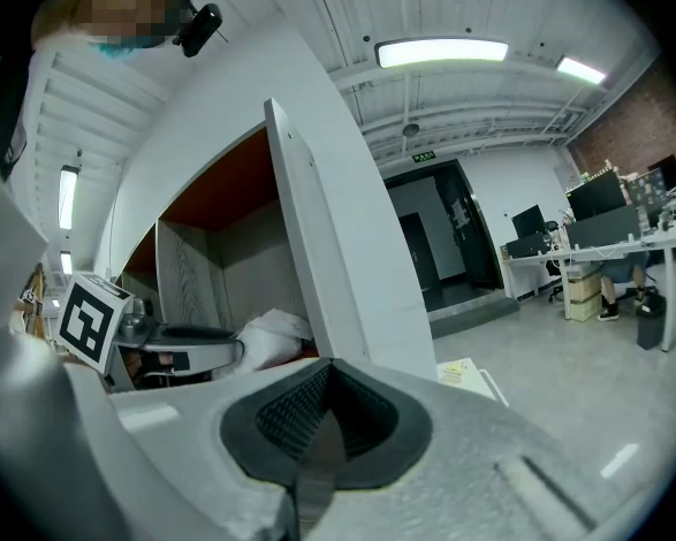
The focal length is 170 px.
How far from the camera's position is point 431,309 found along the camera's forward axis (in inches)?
95.78

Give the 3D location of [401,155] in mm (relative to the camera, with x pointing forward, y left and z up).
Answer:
(2249, -941, 1711)

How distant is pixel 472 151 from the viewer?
2097 mm

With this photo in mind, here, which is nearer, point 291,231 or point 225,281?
point 291,231

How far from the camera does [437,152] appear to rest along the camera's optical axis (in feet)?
6.99

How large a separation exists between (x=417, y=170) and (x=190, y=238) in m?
3.33

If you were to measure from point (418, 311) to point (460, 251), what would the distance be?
10.356 ft

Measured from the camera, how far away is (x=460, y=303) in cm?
231.6

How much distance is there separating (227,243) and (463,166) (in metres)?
3.41

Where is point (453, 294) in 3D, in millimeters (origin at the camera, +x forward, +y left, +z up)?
(2560, -1907, -383)

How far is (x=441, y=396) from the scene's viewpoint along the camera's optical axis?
6.0 cm

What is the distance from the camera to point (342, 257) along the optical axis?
24.4 cm

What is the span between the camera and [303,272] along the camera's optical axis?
12.7 centimetres

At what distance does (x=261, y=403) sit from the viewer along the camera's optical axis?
5.8 cm

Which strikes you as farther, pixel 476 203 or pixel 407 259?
pixel 476 203

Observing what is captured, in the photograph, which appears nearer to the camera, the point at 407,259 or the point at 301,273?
the point at 301,273

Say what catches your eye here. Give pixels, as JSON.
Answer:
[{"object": "pack", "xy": [272, 334]}]

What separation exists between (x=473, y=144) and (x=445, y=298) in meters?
2.51
